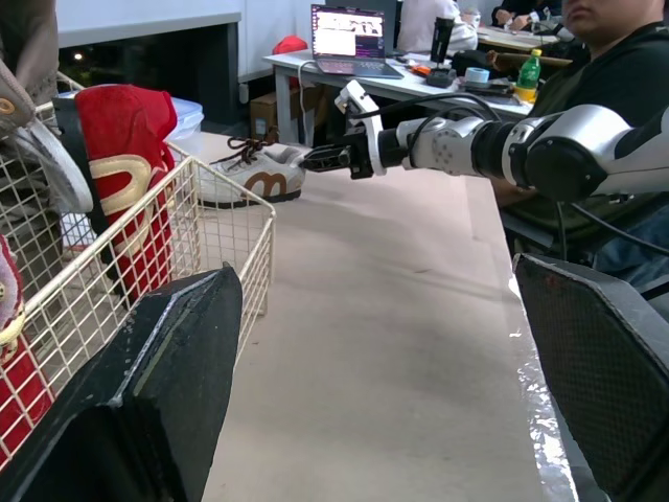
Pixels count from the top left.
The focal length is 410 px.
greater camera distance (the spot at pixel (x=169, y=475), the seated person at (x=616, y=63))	The seated person at (x=616, y=63)
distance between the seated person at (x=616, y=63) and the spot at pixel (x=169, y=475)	1019 mm
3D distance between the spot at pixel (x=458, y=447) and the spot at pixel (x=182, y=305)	277 mm
